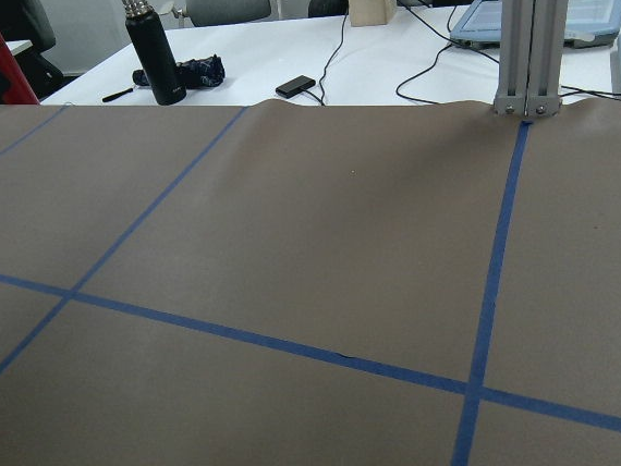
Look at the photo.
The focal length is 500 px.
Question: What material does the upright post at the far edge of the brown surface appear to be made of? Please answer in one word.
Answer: Metal

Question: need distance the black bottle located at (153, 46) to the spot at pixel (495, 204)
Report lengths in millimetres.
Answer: The actual distance between the black bottle located at (153, 46) and the spot at pixel (495, 204) is close to 832 mm.

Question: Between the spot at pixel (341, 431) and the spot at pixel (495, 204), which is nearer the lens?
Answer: From the camera's viewpoint, the closer of the spot at pixel (495, 204) and the spot at pixel (341, 431) is the spot at pixel (341, 431).

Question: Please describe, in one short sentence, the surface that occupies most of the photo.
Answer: It is a flat brown surface marked with crossing blue lines.

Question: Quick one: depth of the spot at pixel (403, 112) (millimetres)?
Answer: The estimated depth of the spot at pixel (403, 112) from the camera is 666 mm.

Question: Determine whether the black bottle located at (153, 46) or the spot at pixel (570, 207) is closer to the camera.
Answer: Measured from the camera, the closer of the black bottle located at (153, 46) and the spot at pixel (570, 207) is the spot at pixel (570, 207).

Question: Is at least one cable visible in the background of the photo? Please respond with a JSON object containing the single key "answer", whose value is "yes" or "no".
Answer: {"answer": "yes"}

